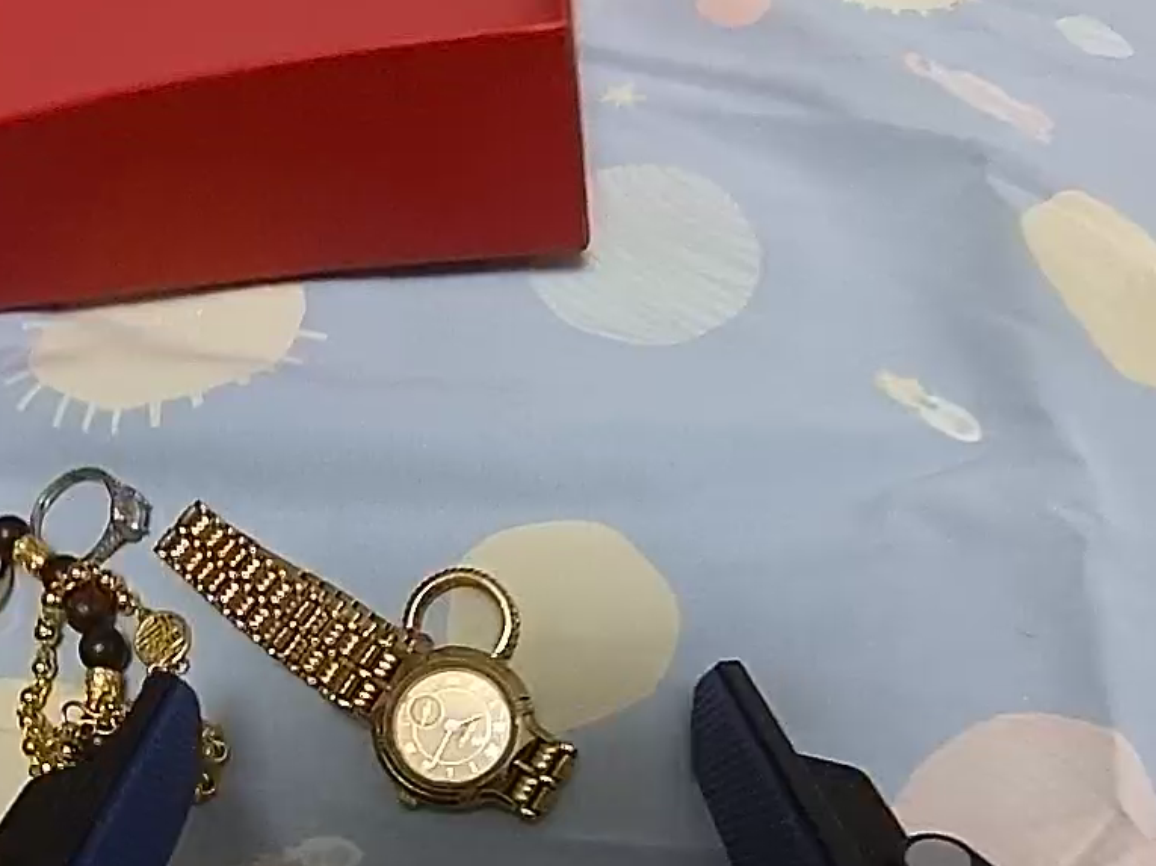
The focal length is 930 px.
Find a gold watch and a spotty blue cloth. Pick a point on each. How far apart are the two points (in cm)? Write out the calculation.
Gold watch: pixel (451, 718), depth ≈ 12.4 cm
Spotty blue cloth: pixel (1097, 336), depth ≈ 13.9 cm
Difference in the image plane ≈ 13.2 cm
Depth difference = 13.9 - 12.4 = 1.5 cm
Straight-line distance = √(difference in the image plane² + depth difference²) = √(13.2² + 1.5²) = 13.3 cm
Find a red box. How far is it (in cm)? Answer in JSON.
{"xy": [250, 21], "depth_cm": 24.3}
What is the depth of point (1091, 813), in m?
0.100
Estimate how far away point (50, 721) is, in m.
0.136
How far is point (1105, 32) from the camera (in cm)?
19.9
